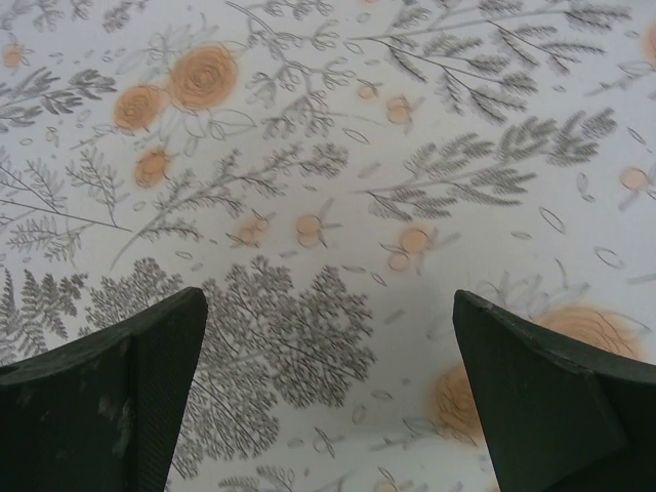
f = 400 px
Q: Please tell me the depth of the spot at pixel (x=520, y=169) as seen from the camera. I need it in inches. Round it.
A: 7 inches
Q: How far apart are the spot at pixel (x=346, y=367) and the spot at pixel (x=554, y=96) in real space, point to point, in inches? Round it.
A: 6 inches
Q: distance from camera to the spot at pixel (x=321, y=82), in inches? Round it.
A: 8 inches
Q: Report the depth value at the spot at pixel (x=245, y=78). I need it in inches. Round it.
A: 8 inches
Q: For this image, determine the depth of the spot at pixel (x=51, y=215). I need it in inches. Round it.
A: 9 inches
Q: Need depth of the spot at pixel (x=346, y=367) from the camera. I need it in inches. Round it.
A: 7 inches
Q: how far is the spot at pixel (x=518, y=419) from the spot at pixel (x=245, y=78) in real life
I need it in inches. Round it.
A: 8 inches
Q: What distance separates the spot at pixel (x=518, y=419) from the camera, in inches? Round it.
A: 4 inches
